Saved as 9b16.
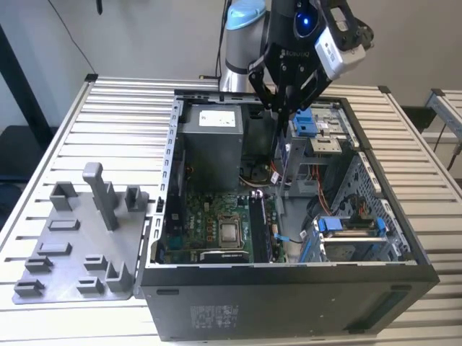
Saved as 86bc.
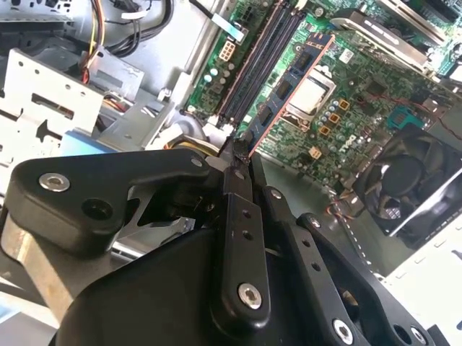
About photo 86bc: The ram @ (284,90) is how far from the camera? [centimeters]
14.9 centimeters
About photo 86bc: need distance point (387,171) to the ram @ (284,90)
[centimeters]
20.5 centimeters
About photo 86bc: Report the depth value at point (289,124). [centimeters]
35.4 centimeters
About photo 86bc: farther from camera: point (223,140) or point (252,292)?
point (223,140)
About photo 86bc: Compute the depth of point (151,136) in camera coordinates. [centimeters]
24.7 centimeters
